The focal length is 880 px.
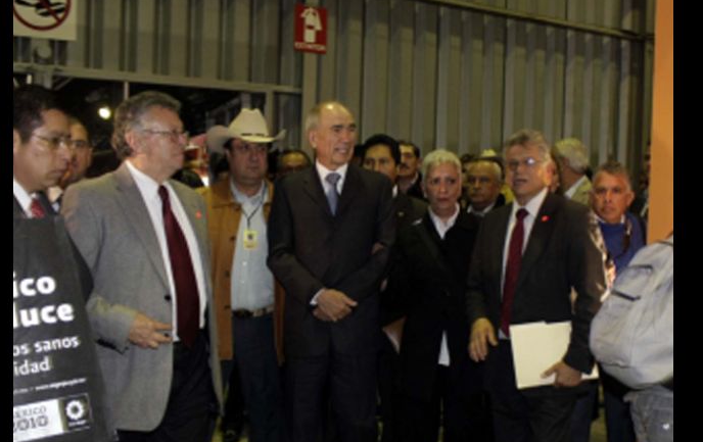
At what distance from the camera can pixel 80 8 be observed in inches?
296

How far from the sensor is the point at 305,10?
8.56 m

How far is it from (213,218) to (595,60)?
26.8 ft

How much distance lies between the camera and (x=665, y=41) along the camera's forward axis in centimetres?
310

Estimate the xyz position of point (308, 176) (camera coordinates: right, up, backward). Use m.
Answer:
(-0.20, 0.21, -4.05)

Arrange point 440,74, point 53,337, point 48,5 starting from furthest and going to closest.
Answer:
1. point 440,74
2. point 48,5
3. point 53,337

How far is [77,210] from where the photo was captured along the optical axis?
3050mm

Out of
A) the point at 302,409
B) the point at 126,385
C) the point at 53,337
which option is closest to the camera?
the point at 53,337

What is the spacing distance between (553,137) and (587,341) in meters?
7.84

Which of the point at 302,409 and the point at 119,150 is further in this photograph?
the point at 302,409

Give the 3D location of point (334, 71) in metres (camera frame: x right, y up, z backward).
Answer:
(-0.17, 1.52, -8.97)

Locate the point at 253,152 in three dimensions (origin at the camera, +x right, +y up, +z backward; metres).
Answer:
(-0.50, 0.35, -4.52)

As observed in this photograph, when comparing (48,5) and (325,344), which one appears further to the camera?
(48,5)

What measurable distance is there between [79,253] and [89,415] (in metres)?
0.89

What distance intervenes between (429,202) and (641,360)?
241 cm

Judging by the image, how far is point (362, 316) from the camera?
13.0 ft

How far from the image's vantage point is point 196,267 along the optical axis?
10.6ft

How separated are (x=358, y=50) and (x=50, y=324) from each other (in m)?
7.25

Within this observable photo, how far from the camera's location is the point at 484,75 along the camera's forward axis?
33.7 ft

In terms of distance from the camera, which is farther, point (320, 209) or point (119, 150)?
point (320, 209)

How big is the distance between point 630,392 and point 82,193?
1.92 m

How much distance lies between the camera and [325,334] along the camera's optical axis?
3925mm

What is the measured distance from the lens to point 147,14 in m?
7.88
